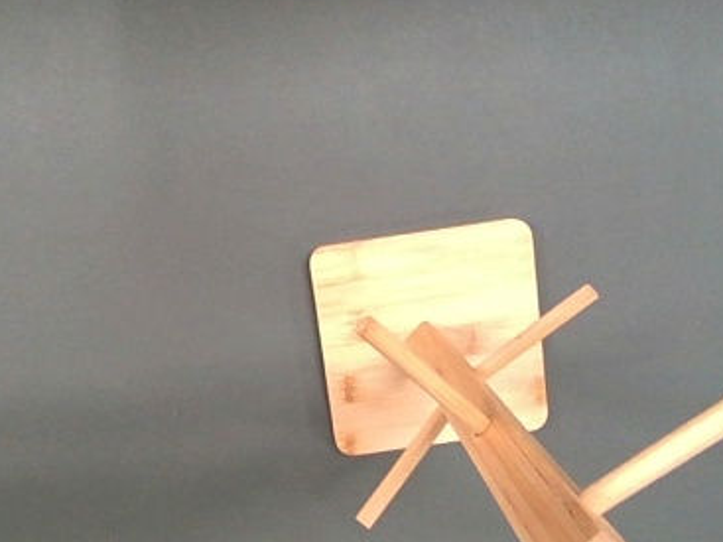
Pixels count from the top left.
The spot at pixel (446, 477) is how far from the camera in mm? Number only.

595

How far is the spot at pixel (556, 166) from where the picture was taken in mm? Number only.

572

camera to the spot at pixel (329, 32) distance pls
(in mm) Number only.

545

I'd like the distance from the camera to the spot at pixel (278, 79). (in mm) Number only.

546

